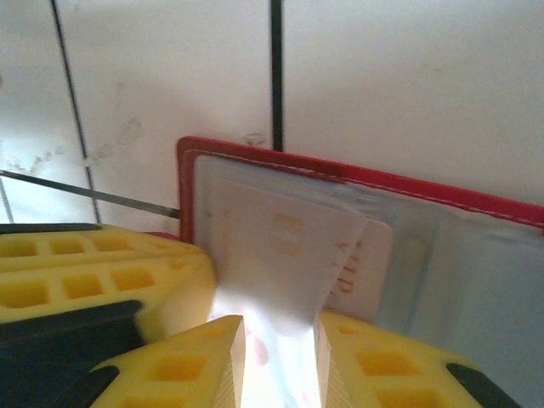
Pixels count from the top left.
Work out whether the spot at <207, 314> or the spot at <496, 167> is the more distant one.
The spot at <207, 314>
Work out whether the spot at <139, 200> or the spot at <291, 211> is the more distant one.
The spot at <139, 200>
Work out whether the spot at <68, 43> or the spot at <286, 161> is the more distant one.
The spot at <68, 43>
How far off is the spot at <240, 62> from whoever took this picture in centimeters?
9.4 cm
What is the Euclidean distance between the spot at <139, 200> and the spot at <291, 211> in centimeters?
7.5 cm
